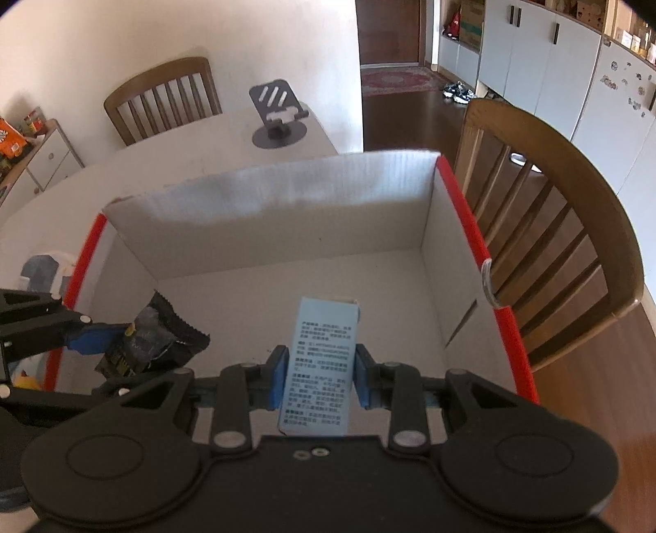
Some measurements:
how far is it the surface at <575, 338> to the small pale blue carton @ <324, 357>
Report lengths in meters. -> 0.435 m
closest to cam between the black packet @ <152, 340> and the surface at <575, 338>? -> the black packet @ <152, 340>
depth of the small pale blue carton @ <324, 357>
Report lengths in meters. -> 0.130 m
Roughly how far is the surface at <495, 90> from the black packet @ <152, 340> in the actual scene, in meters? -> 2.462 m
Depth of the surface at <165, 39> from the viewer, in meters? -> 0.732 m
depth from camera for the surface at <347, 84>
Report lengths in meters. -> 1.066 m
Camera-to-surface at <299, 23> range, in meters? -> 0.811 m
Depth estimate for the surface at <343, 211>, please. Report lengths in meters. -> 0.239 m
